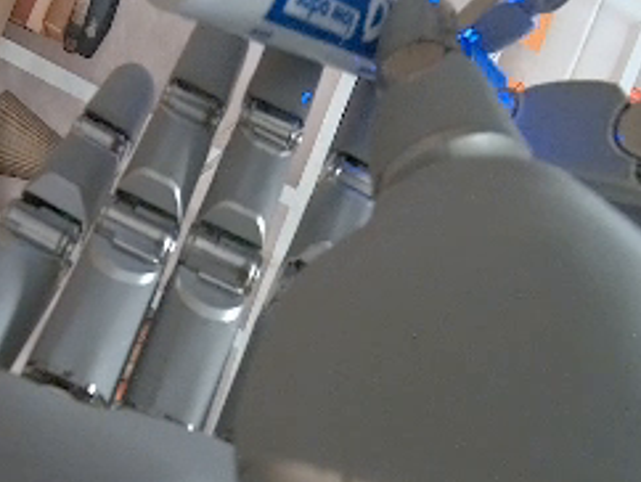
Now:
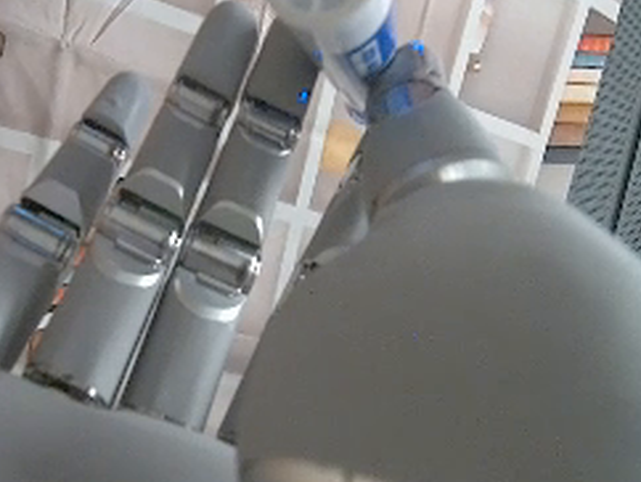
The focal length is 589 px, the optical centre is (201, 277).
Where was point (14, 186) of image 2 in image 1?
hidden
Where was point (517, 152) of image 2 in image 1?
hidden
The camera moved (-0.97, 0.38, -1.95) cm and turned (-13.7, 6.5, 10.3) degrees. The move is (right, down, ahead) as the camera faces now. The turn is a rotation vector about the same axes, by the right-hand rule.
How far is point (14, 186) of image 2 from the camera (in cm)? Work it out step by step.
Same point in image 1: hidden, so can't triangulate
Estimated depth ≈ 58.4 cm
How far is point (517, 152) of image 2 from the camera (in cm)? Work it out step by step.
Same point in image 1: hidden, so can't triangulate
Estimated depth ≈ 74.5 cm
